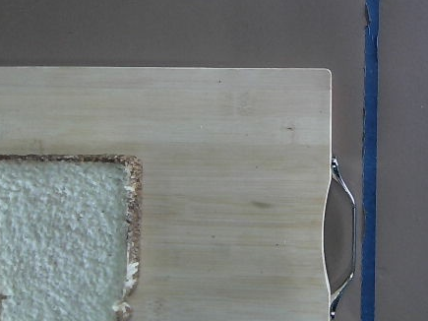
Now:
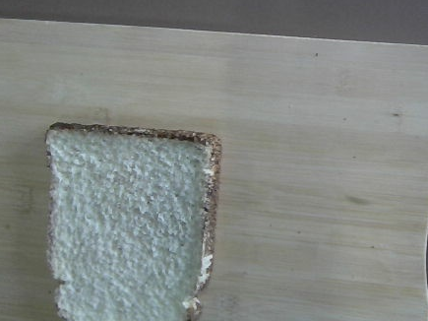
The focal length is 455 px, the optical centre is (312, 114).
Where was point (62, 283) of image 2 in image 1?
[4, 297]
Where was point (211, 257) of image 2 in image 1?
[136, 264]
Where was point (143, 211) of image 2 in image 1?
[73, 227]
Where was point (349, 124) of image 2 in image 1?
[251, 139]
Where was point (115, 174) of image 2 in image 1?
[48, 197]
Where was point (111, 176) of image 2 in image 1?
[45, 198]
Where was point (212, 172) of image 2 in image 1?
[132, 189]
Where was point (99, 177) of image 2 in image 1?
[34, 200]
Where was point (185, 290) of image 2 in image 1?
[114, 295]
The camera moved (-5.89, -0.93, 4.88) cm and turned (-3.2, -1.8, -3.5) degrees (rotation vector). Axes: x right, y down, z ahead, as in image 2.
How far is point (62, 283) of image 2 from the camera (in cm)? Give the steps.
Match in image 1: (4, 297)
Lens distortion: small
With the camera's turn undone = (4, 297) rotated by (3.2, 1.8, 3.5) degrees = (21, 247)
Disparity in x = 21 - 62 = -41 px
Pixels from centre = 21 - 312 = -291 px
Depth = (focal length * move right - pixels from centre * move ahead) / disparity = (455 * (-5.89) - (-291) * 4.88) / (-41) = (-2679.95 - (-1420.08)) / (-41) = -1259.87 / (-41) = 30.7 cm
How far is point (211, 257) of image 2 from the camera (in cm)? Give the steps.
Match in image 1: (136, 264)
Lens distortion: small
With the camera's turn undone = (136, 264) rotated by (3.2, 1.8, 3.5) degrees = (147, 225)
Disparity in x = 147 - 211 = -64 px
Pixels from centre = 147 - 312 = -165 px
Depth = (focal length * move right - pixels from centre * move ahead) / disparity = (455 * (-5.89) - (-165) * 4.88) / (-64) = (-2679.95 - (-805.2)) / (-64) = -1874.75 / (-64) = 29.3 cm
